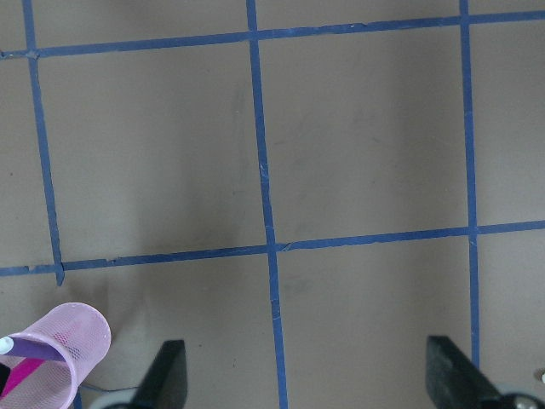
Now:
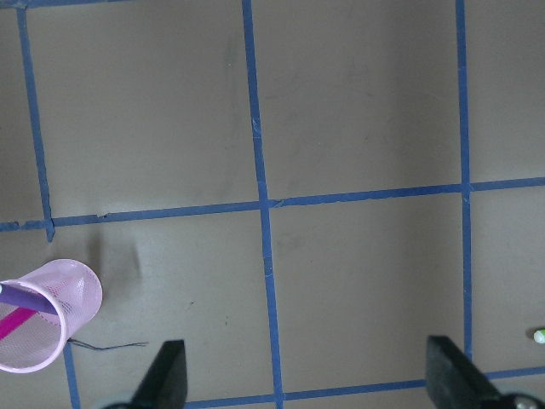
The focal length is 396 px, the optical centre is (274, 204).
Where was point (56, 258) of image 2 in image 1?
[65, 302]
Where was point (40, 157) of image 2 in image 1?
[50, 202]
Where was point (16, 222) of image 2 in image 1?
[26, 267]
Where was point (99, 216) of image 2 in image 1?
[108, 260]
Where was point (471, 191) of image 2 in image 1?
[478, 234]
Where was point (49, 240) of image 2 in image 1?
[59, 284]
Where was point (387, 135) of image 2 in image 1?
[394, 180]
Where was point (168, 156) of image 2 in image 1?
[176, 201]
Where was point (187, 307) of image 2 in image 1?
[195, 349]
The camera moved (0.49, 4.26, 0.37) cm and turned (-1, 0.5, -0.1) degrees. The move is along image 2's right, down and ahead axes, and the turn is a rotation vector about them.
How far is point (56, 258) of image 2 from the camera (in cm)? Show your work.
In image 1: (65, 302)
Lens distortion: small
With the camera's turn undone = (65, 302) rotated by (1, -0.5, 0.1) degrees = (61, 295)
Disparity in y = 295 - 258 = 37 px
Pixels from centre = 295 - 204 = 91 px
Depth = (focal length × move down - pixels from centre × move ahead) / disparity = (396 × 4.26 - 91 × 0.37) / 37 = (1686.96 - 33.67) / 37 = 1653.29 / 37 = 44.7 cm
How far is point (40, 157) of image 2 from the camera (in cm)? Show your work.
In image 1: (50, 202)
Lens distortion: small
With the camera's turn undone = (50, 202) rotated by (1, -0.5, 0.1) degrees = (45, 195)
Disparity in y = 195 - 157 = 38 px
Pixels from centre = 195 - 204 = -9 px
Depth = (focal length × move down - pixels from centre × move ahead) / disparity = (396 × 4.26 - (-9) × 0.37) / 38 = (1686.96 - (-3.33)) / 38 = 1690.29 / 38 = 44.5 cm
